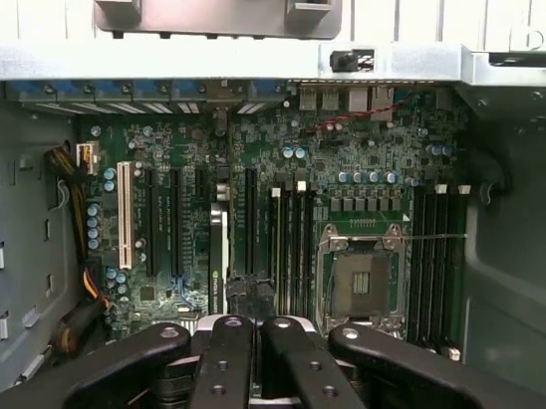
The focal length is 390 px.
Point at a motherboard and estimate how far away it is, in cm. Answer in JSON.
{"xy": [308, 205], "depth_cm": 32.6}
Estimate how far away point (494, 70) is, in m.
0.19
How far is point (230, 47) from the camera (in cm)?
16.9
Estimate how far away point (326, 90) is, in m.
0.31
